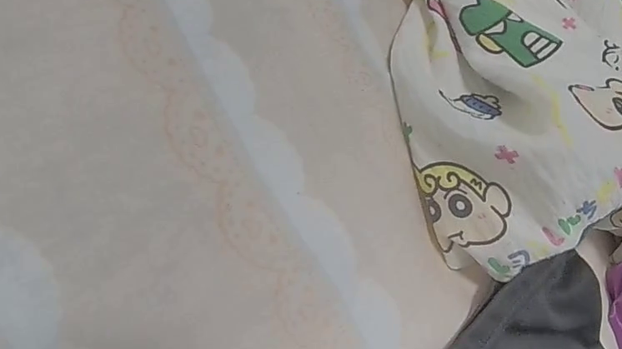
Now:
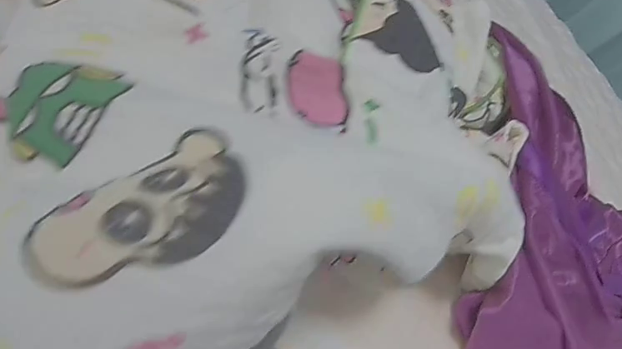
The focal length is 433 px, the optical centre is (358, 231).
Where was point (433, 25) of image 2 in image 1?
out of view
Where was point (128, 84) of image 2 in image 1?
[559, 37]
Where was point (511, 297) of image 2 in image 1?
out of view
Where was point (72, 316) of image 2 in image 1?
[600, 141]
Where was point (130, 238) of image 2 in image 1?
out of view
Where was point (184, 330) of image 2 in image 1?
out of view
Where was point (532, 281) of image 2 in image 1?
out of view
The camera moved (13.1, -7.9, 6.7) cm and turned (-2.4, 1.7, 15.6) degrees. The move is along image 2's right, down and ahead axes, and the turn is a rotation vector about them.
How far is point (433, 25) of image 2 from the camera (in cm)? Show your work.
Match in image 1: out of view, so can't triangulate
Depth ≈ 18.2 cm
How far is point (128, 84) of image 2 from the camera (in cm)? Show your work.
Match in image 1: (559, 37)
Lens distortion: too large to triangulate
Depth ≈ 11.8 cm
